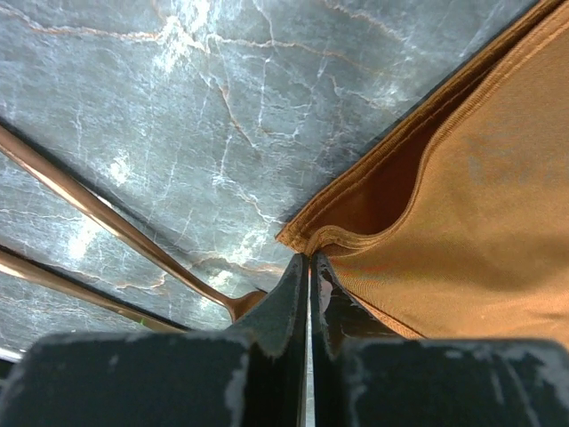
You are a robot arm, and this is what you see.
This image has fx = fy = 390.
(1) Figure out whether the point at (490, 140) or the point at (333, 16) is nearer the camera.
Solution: Pretty sure it's the point at (333, 16).
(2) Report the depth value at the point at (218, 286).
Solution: Maybe 18.7 centimetres.
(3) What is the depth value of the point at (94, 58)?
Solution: Its depth is about 12.3 centimetres.
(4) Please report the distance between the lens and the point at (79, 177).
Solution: Somewhere near 15.2 centimetres.
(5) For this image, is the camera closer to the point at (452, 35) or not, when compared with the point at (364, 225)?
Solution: Yes.
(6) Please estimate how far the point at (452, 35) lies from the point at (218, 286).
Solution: Straight line: 14.2 centimetres.
